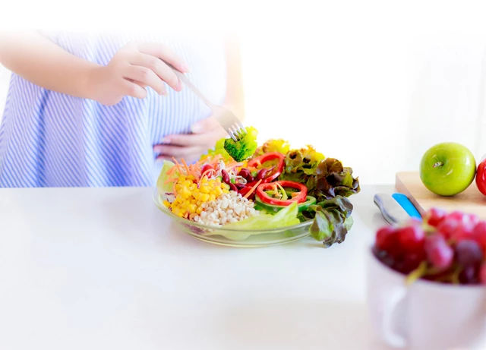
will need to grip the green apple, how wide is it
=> 74 mm
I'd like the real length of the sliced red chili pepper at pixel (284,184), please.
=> 62 mm
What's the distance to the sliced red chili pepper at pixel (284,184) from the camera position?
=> 1066 mm
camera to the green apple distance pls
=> 1073 mm
